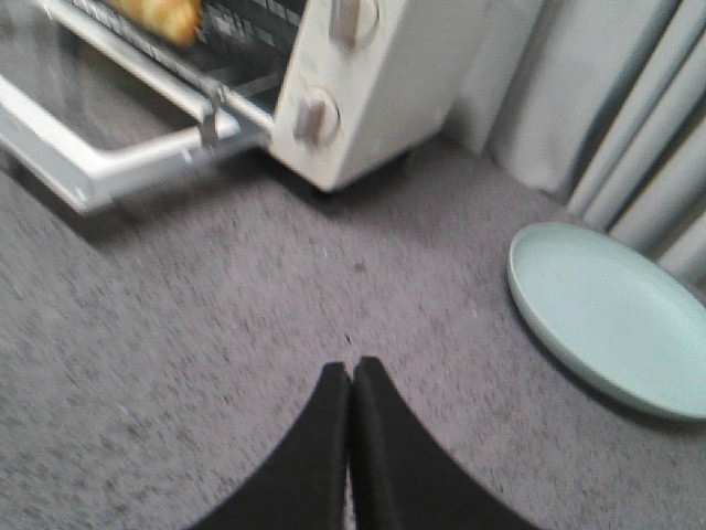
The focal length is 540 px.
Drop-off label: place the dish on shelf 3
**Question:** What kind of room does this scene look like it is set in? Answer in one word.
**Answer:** Kitchen

**Question:** I need to know which is nearer the camera, the spot at pixel x=104, y=36 or the spot at pixel x=457, y=378.
**Answer:** The spot at pixel x=457, y=378.

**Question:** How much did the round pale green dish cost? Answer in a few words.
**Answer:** Can't tell from the photo.

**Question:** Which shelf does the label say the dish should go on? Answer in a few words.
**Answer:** Shelf 3

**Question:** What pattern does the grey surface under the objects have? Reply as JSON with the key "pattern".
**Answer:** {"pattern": "speckled"}

